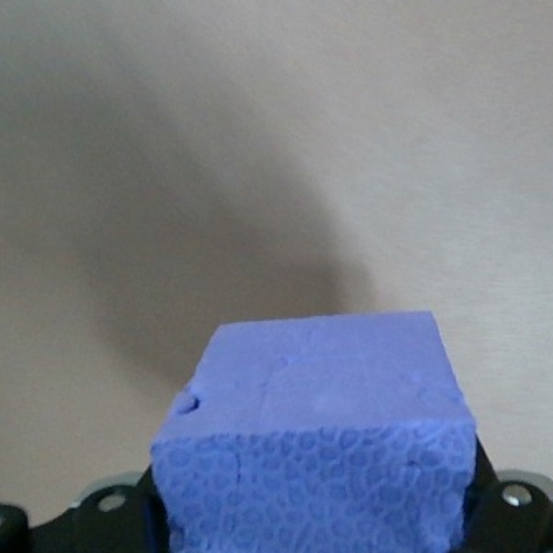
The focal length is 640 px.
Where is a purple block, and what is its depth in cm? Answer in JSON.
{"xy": [313, 451], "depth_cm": 11.0}
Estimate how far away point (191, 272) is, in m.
0.227
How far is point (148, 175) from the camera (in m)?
0.224
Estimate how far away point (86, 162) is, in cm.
22.2
